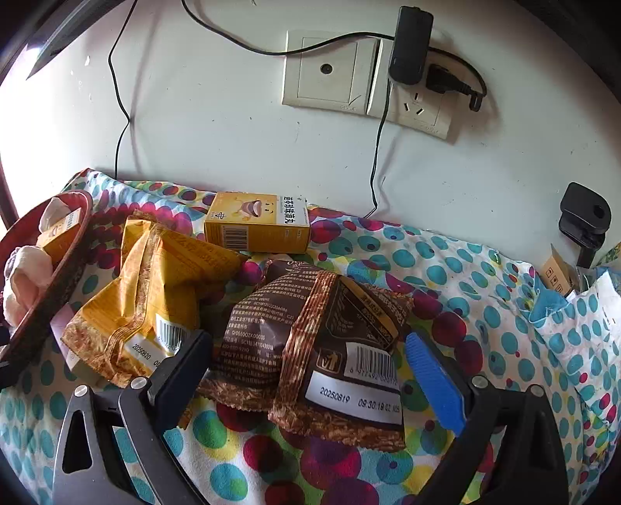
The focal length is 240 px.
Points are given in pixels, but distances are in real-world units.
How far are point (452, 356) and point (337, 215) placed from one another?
15.8 cm

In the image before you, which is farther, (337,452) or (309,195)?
(309,195)

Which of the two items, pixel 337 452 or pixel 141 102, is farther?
pixel 141 102

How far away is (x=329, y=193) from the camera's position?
216mm

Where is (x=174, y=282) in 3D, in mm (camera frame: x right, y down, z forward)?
(-64, 9, 99)

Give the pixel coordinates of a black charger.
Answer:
[410, 43]

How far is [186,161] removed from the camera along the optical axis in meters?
0.207

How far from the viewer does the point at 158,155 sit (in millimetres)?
203

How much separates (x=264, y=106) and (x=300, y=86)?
0.122 feet

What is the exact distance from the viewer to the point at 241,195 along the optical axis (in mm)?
169

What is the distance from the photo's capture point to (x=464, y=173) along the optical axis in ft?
0.561

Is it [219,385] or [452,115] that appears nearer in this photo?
[219,385]

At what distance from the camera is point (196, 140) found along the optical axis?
191 mm

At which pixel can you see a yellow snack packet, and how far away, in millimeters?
(155, 280), 96 millimeters

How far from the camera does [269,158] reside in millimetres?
199

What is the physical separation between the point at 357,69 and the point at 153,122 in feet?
0.679

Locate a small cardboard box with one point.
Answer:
(555, 276)

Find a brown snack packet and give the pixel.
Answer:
(311, 330)

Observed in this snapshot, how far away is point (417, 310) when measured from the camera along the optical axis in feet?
0.481

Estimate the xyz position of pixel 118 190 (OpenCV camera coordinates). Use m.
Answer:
(-0.218, -0.084, 0.194)

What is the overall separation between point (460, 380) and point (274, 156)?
8.27 inches
